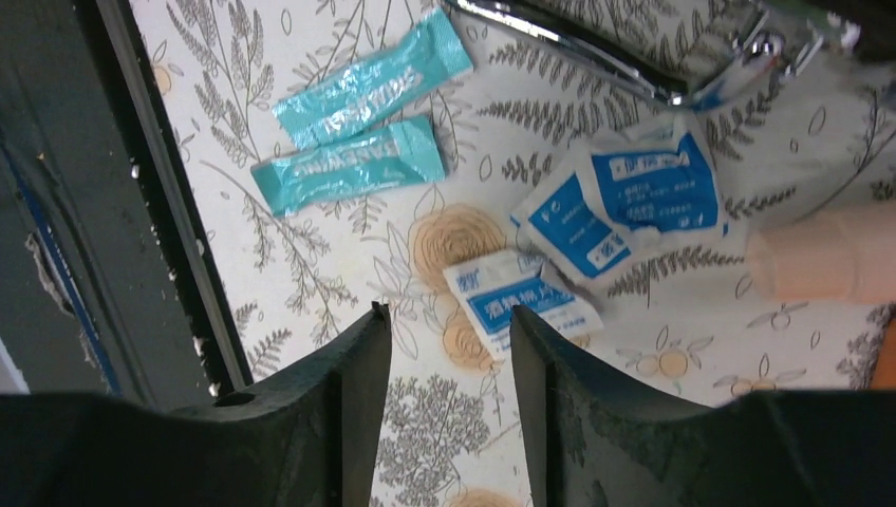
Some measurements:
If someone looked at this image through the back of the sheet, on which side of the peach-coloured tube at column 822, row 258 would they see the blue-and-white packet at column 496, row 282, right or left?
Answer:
right
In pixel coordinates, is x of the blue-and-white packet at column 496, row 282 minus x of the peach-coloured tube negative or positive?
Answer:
negative
